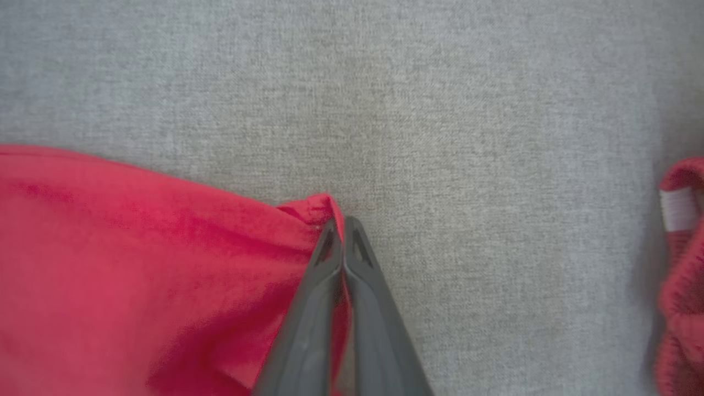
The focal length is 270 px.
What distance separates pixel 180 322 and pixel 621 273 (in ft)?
0.558

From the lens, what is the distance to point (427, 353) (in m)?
0.098

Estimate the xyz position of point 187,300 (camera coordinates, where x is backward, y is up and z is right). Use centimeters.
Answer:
(-9.1, -2.8, -5.7)

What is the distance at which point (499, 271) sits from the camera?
0.331ft

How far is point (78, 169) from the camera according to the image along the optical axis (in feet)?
0.289

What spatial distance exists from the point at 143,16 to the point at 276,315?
0.405 feet

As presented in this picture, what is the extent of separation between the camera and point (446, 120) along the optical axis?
0.335 feet

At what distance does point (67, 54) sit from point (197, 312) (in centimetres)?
10.9

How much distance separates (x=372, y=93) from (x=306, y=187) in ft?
0.142

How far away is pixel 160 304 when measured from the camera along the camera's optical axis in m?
0.090

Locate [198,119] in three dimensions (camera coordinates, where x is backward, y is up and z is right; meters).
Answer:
(-0.095, 0.036, -0.055)

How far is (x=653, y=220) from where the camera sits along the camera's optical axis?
0.354ft

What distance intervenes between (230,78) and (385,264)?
8.8 cm

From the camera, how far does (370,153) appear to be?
0.099 meters

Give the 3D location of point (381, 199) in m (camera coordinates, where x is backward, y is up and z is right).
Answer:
(-0.098, 0.007, 0.010)

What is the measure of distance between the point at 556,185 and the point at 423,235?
0.189 ft

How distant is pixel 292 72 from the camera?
0.325 ft

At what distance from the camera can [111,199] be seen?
89 millimetres
